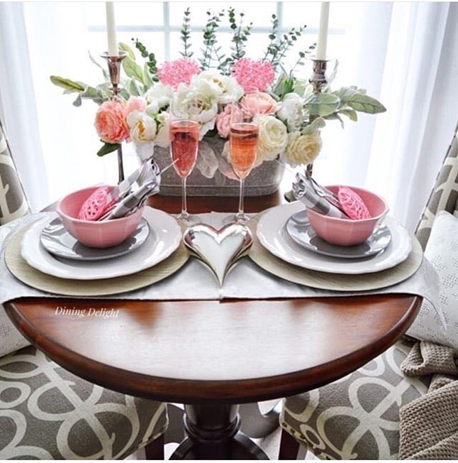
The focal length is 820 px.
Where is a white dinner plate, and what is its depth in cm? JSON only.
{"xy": [110, 267], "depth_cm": 156.0}
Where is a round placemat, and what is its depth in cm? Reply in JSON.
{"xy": [88, 284], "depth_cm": 152.3}
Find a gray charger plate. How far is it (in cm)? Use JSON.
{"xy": [82, 251], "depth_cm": 159.9}
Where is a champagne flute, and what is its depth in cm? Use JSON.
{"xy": [242, 152], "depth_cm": 170.5}
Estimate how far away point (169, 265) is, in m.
1.588
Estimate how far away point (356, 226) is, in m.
1.593
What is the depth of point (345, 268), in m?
1.566
